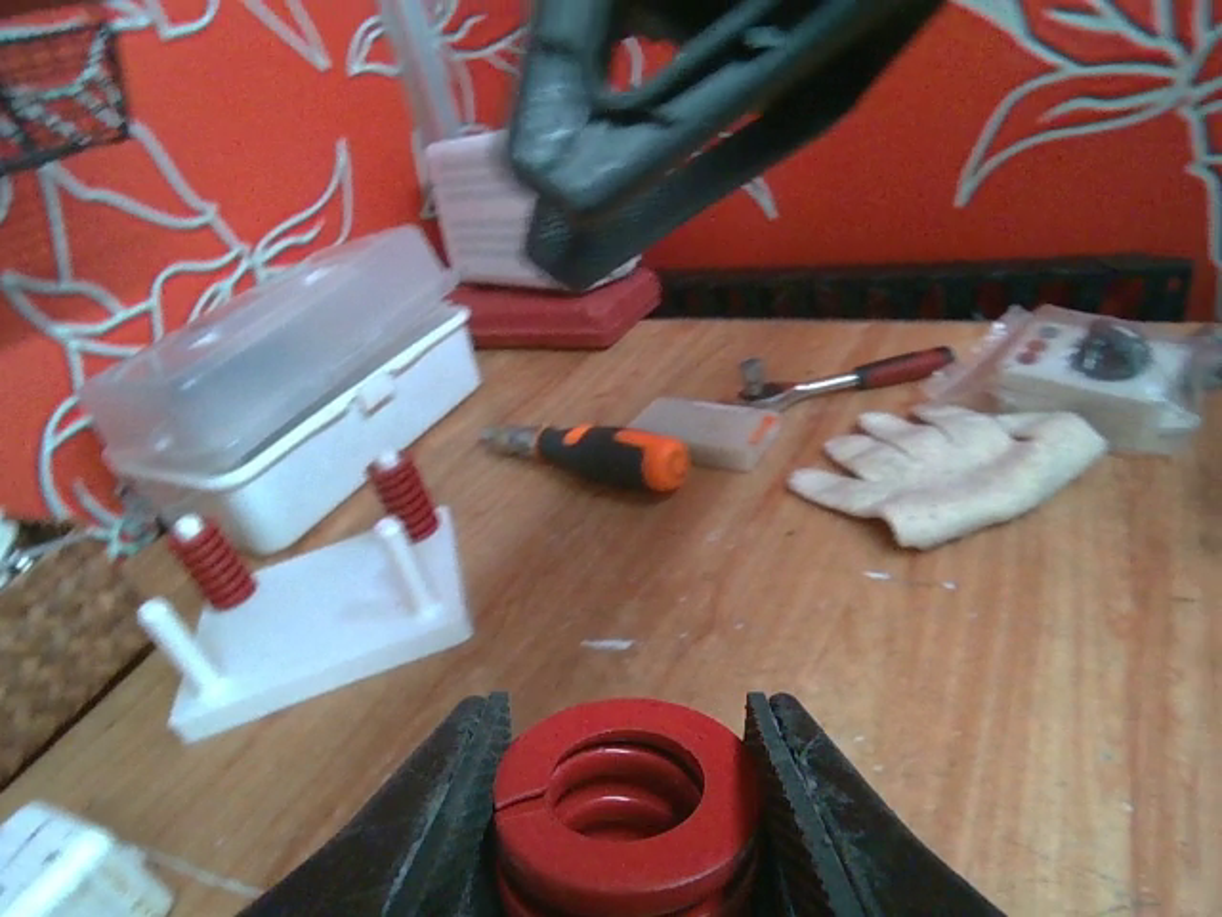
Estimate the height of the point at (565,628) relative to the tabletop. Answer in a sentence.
It's 0 centimetres up.
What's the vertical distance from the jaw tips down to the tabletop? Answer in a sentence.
The drop is 19 centimetres.
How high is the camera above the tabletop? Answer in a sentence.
The camera is at 27 centimetres.
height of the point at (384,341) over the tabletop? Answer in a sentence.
It's 9 centimetres up.
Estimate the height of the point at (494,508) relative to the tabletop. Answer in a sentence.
Its height is 0 centimetres.
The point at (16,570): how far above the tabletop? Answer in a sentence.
Its height is 9 centimetres.
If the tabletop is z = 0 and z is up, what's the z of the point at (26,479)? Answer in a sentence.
Its height is 8 centimetres.
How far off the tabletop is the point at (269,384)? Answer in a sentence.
It's 11 centimetres up.
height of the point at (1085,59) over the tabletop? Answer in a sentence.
Its height is 16 centimetres.
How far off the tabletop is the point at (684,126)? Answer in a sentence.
Its height is 26 centimetres.
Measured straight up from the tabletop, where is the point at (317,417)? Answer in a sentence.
It's 7 centimetres up.
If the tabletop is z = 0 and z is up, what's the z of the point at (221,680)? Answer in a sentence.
It's 2 centimetres up.
